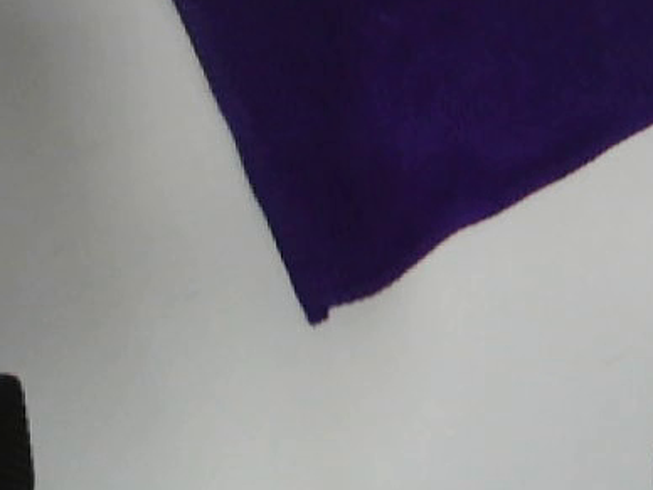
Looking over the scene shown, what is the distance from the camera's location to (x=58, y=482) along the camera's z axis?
0.19 meters

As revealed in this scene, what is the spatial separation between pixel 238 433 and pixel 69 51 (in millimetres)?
99

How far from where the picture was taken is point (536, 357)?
0.25m

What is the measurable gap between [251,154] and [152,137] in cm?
2.4

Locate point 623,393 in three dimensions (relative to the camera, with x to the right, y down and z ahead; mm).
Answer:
(95, 47, 266)

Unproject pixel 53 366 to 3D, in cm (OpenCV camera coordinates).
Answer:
(-6.1, 2.7, 18.8)

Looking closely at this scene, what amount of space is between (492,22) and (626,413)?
0.13 meters

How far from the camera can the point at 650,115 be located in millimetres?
262

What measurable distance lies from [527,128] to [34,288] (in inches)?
5.50

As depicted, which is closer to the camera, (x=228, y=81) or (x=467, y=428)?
(x=228, y=81)

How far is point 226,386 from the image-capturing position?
0.675ft

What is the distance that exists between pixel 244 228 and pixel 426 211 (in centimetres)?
5.2

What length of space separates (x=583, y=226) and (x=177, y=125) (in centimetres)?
12.8

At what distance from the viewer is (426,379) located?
0.23 meters

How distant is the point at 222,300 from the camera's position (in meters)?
0.20

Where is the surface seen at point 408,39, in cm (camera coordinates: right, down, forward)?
(2.2, -5.4, 21.7)

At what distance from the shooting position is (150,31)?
190 mm

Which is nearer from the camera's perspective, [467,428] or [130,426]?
[130,426]

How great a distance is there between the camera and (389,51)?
21.6cm

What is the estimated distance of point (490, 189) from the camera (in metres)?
0.23

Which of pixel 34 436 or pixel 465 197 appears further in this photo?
pixel 465 197
